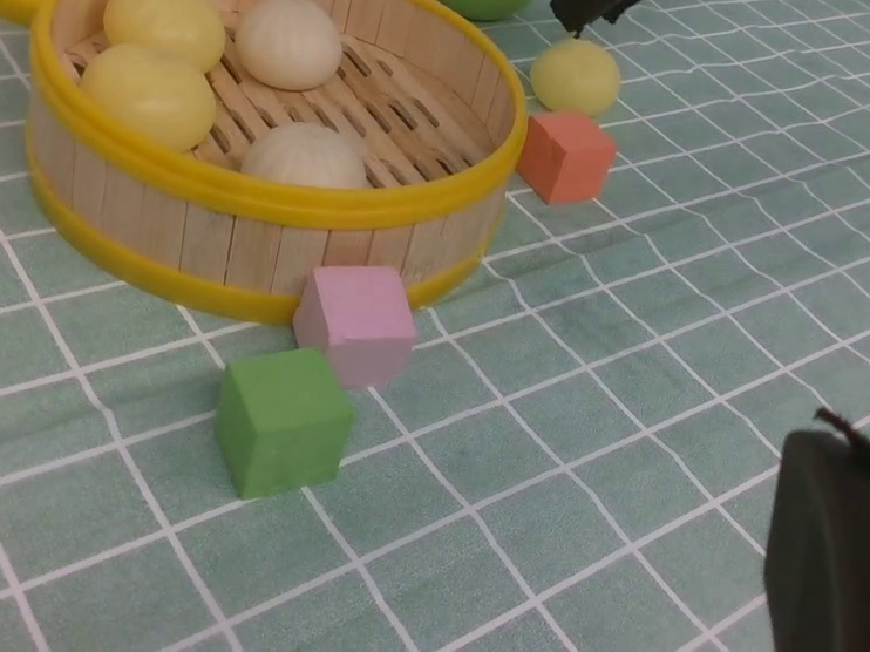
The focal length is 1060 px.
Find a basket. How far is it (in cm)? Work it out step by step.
Position in the image: (217, 237)
Endpoints: (34, 79), (505, 192)
Apparent size = sqrt((505 - 34)^2 + (192 - 79)^2) = 484 px
True size: about 19.7 cm
Distance = focal length * true size / apparent size = 1060 * 19.7 / 484 = 43.1 cm
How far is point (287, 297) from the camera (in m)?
0.419
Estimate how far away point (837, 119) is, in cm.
73.1
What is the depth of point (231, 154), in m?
0.467
